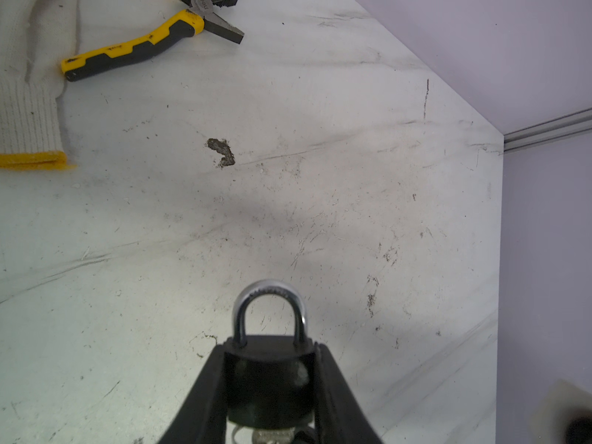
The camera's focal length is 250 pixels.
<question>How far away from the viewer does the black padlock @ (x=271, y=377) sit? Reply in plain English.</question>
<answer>Seen from the camera, the black padlock @ (x=271, y=377) lies at a depth of 7.5 cm.</answer>
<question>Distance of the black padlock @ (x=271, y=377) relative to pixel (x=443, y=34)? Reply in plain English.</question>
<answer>The Euclidean distance from pixel (x=443, y=34) to the black padlock @ (x=271, y=377) measures 52.6 cm.</answer>
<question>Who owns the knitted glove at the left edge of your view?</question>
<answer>I can't tell from the photo who owns the glove.</answer>
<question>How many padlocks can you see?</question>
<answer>There is one padlock.</answer>
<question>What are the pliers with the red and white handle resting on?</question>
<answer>The handle is actually yellow and black, and the pliers are resting on a white, marble-patterned surface.</answer>
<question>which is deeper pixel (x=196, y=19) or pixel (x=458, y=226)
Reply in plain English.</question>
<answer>From the camera's viewpoint, the farther of pixel (x=196, y=19) and pixel (x=458, y=226) is pixel (x=458, y=226).</answer>
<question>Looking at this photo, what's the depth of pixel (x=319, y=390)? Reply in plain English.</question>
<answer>Along the camera's viewing axis, pixel (x=319, y=390) is 8.1 cm out.</answer>
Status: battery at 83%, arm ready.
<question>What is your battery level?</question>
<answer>83%</answer>
